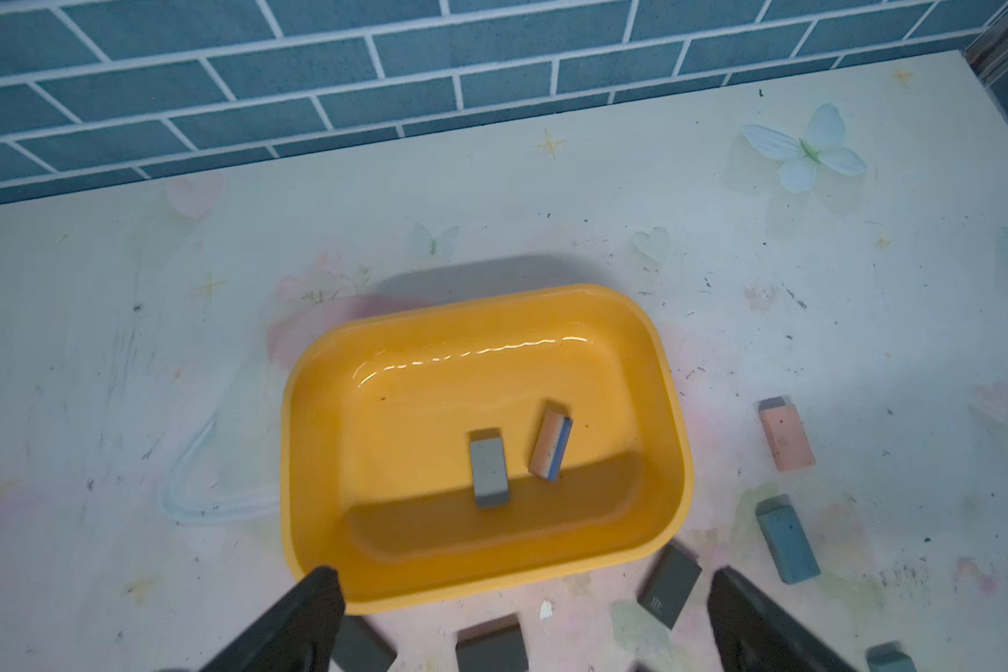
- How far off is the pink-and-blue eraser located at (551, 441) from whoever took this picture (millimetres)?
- about 279 millimetres
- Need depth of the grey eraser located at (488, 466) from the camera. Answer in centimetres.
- about 27.7 centimetres
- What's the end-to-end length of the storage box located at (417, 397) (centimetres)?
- about 24.1 centimetres
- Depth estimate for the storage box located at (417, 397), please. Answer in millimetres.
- about 300 millimetres
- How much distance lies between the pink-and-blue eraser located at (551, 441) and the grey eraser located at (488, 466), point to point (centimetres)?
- about 4.7 centimetres
